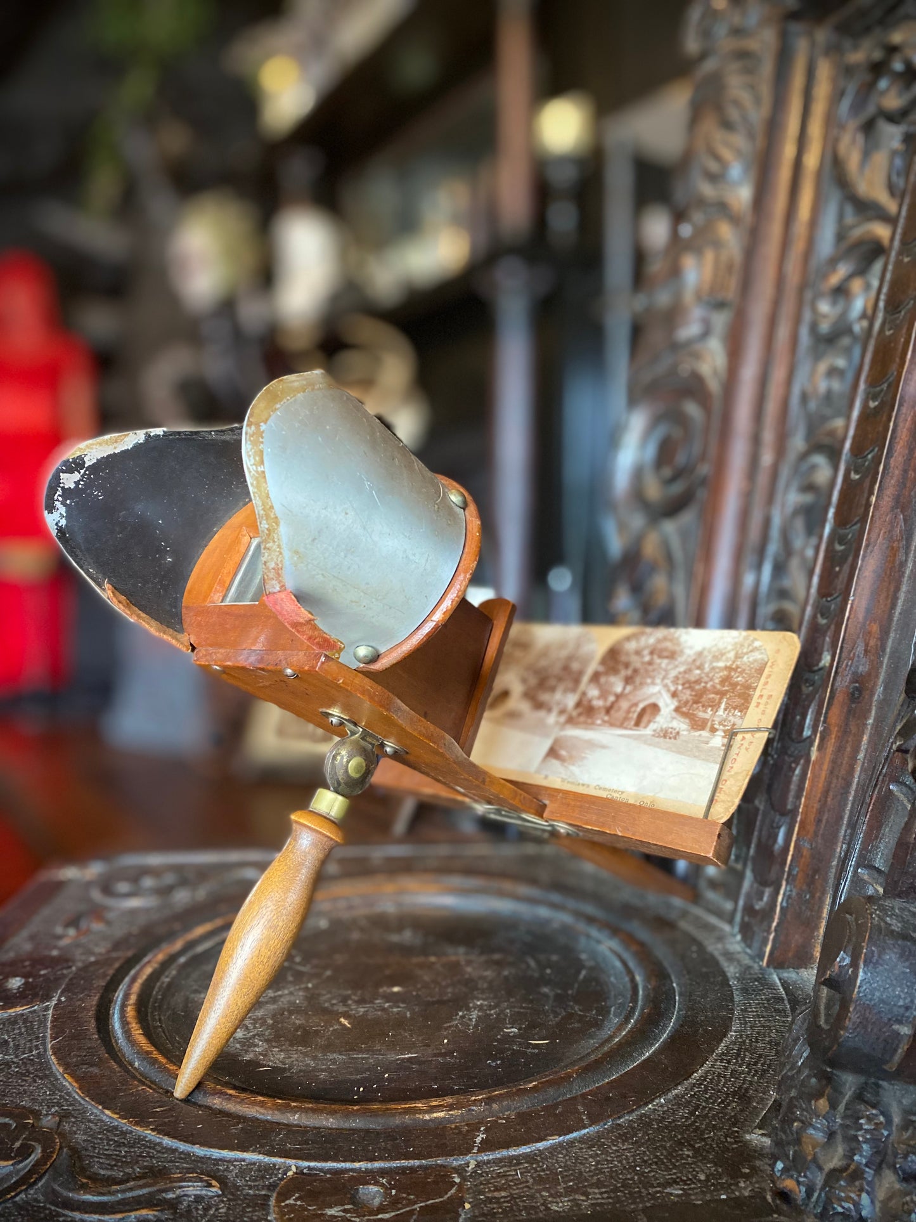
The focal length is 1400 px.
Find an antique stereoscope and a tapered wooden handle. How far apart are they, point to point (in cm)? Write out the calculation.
Antique stereoscope: pixel (340, 636), depth: about 47.6 cm
Tapered wooden handle: pixel (258, 942), depth: about 48.8 cm
Offset across the image: about 11.1 cm
Depth offset = 48.8 - 47.6 = 1.2 cm
Straight-line distance = sqrt(offset across the image^2 + depth offset^2) = sqrt(11.1^2 + 1.2^2) = 11.2 cm
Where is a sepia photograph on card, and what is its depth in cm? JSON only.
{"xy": [635, 711], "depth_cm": 56.9}
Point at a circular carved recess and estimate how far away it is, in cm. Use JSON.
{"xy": [408, 1024], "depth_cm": 53.9}
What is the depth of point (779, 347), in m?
0.671
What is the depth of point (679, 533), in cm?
71.6
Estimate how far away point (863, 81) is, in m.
0.639
